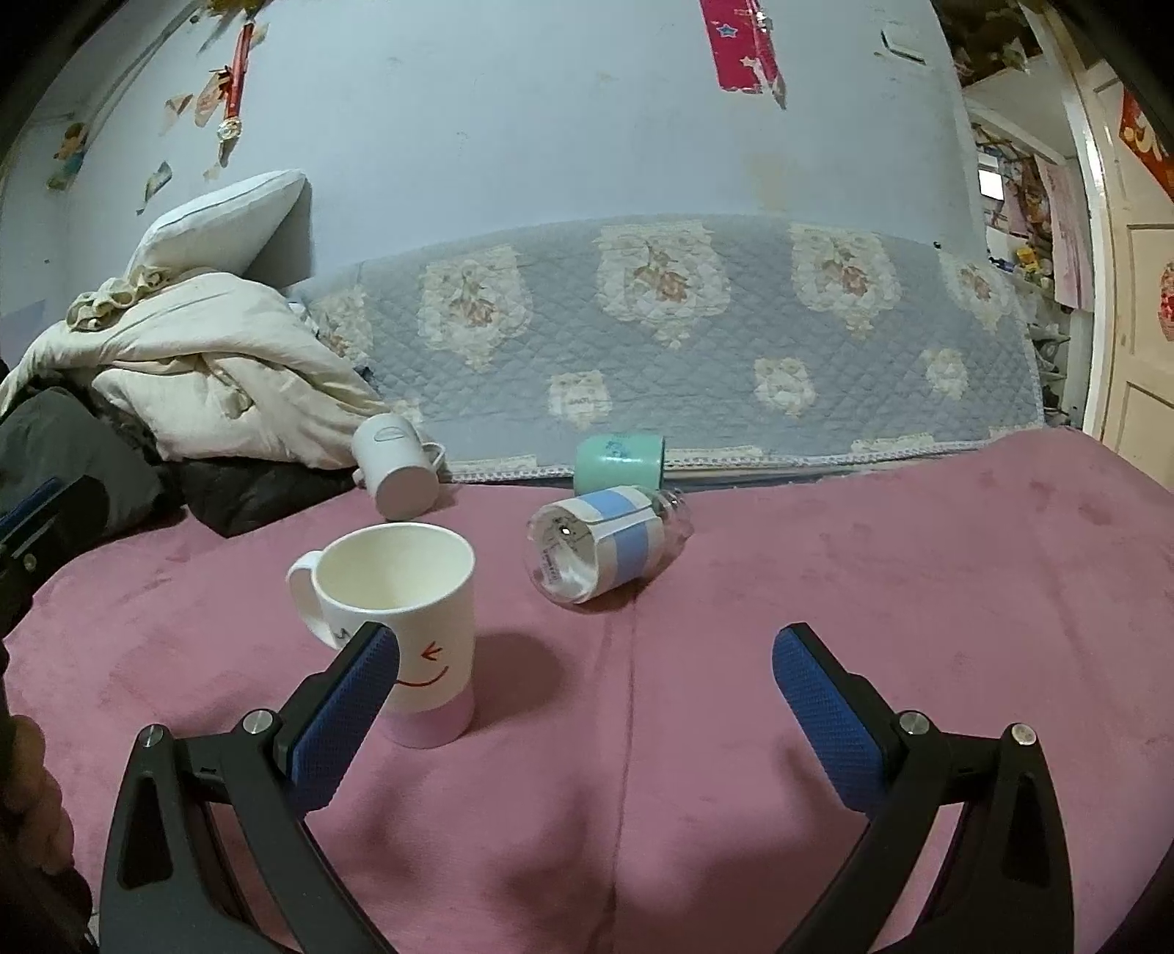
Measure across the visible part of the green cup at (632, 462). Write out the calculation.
True span ≈ 9.1 cm
Opposite edges: (574, 465), (664, 461)
Span in pixels = √((664 − 574)² + (465 − 461)²) = 90 px
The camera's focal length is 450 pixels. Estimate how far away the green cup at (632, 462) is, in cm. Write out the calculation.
Depth = focal length × true span ÷ span in pixels = 450 × 9.1 ÷ 90 = 45.5 cm
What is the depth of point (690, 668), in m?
0.263
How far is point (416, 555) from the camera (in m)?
0.226
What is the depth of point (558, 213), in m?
0.655
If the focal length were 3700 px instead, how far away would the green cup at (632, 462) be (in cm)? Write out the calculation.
Depth = focal length × true span ÷ span in pixels = 3700 × 9.1 ÷ 90 = 374.1 cm
